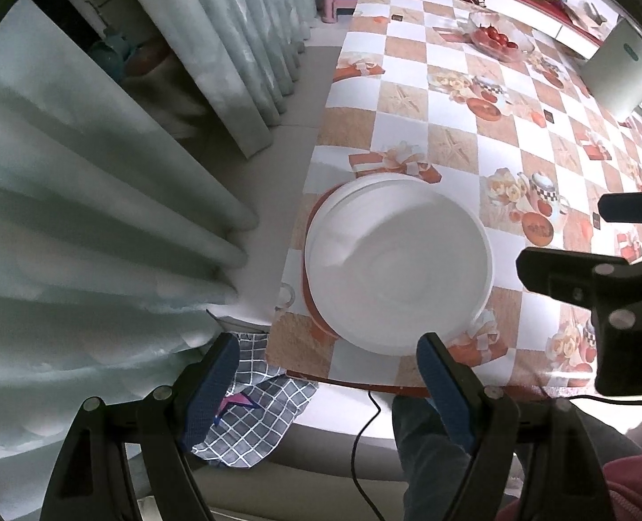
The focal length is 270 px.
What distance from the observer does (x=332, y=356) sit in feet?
0.89

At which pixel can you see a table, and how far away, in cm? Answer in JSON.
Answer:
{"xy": [534, 149], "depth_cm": 28.0}

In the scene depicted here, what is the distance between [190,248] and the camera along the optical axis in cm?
62.2

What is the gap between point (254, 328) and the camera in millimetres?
870

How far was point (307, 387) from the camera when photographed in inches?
30.97

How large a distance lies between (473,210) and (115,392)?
710 mm

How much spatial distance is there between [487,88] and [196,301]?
2.624ft

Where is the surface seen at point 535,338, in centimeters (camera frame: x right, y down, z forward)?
(25.5, 9.3, 24.4)

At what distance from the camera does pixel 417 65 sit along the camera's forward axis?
321 millimetres

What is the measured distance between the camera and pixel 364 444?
2.499 feet

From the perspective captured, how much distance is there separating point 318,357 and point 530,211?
12.39 inches

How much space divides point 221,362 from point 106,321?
473 mm

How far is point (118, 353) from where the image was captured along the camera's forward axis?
0.40 meters

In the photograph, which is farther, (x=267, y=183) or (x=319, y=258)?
(x=267, y=183)

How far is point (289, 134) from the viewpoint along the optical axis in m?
0.97

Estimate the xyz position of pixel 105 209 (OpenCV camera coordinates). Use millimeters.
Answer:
(-350, -85, 339)

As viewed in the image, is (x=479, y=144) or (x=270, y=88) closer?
(x=479, y=144)

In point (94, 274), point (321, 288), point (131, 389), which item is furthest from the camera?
point (131, 389)
